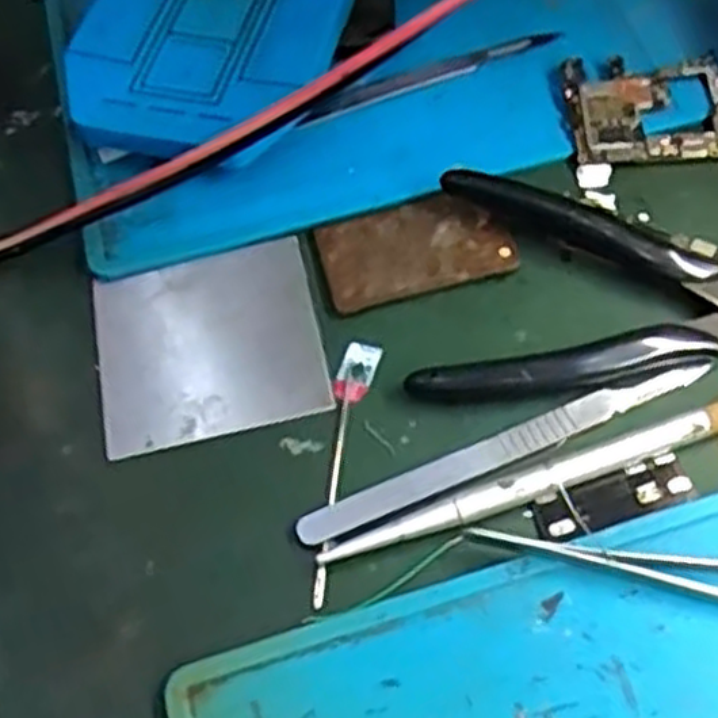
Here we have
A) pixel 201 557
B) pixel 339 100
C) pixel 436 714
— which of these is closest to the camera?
pixel 436 714

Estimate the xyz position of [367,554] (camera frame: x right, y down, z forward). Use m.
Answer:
(0.003, 0.053, 0.267)

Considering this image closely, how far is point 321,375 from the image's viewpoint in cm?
29.7

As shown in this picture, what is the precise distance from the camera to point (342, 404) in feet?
0.965

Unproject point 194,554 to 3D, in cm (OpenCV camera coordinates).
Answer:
(-4.5, 5.4, 27.5)

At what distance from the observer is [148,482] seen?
0.289m

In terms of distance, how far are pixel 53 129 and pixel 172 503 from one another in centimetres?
16.2

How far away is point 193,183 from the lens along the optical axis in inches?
13.13

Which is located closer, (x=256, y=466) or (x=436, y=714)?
(x=436, y=714)

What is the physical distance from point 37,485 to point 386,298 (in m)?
0.117

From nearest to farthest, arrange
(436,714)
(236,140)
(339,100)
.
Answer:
(436,714) < (236,140) < (339,100)

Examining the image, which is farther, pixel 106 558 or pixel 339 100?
pixel 339 100

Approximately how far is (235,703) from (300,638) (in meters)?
0.022

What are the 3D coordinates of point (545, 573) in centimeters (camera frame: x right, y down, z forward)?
(4.9, 5.7, 25.7)

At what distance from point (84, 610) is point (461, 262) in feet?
0.492

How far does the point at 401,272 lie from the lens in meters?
0.312

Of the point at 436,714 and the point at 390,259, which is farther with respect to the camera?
the point at 390,259

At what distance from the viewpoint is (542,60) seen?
35.4 cm

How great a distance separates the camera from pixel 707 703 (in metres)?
0.235

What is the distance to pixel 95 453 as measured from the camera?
295mm

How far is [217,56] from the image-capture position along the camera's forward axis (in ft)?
1.132

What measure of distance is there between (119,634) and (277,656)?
0.042 meters

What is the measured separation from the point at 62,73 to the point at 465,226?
14.9 centimetres
